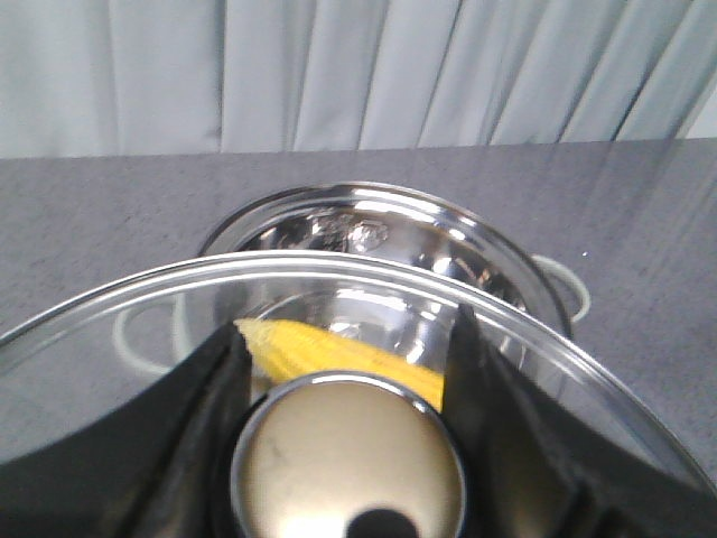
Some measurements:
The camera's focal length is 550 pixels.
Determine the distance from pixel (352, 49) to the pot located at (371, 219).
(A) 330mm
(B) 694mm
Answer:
A
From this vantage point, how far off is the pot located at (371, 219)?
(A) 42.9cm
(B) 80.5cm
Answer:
A
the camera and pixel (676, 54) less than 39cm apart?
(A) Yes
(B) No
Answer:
B
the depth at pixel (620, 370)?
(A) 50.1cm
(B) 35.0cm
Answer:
A
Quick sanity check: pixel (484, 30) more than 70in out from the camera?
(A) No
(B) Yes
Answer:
A
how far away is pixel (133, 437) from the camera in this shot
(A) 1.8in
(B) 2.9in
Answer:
B
